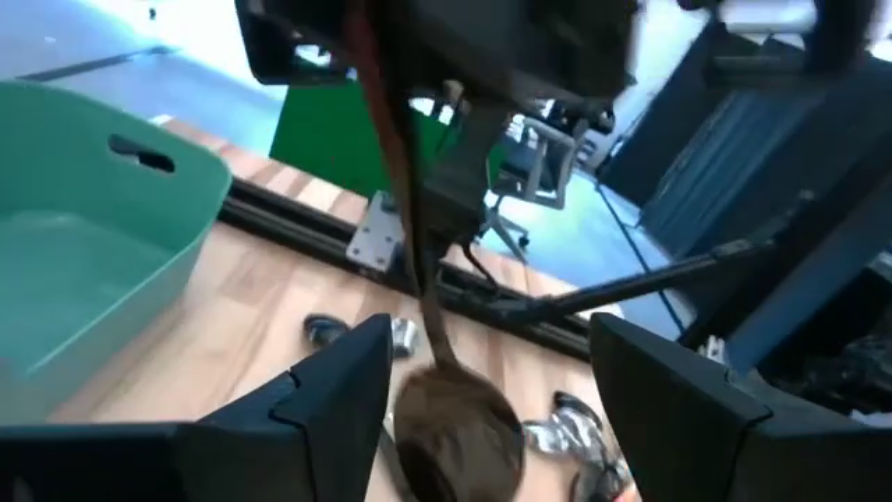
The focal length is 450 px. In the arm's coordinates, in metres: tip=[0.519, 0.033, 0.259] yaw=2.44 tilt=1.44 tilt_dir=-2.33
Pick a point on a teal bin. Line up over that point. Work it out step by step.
Teal bin: pixel (113, 188)
Spot straight below the gripper: below the image
Error right in the image ≈ -0.259 m
Error up in the image ≈ 0.292 m
Image right, in the arm's axes = (cos(yaw), sin(yaw)) = (cos(2.44), sin(2.44)) = (-0.764, 0.645)
Image up, in the arm's axes = (-sin(yaw), cos(yaw)) = (-0.645, -0.764)
Move = error right × image right + error up × image up = -0.259 × (-0.764, 0.645) + 0.292 × (-0.645, -0.764) = (0.010, -0.390) m
Target = tip + move = (0.519, 0.033) + (0.010, -0.390) = (0.529, -0.357) m
Distance to move = √(0.010² + (-0.390)²) = 0.390 m
Already lined up (within 0.02 m)? 0.390 ≥ 0.02, so no
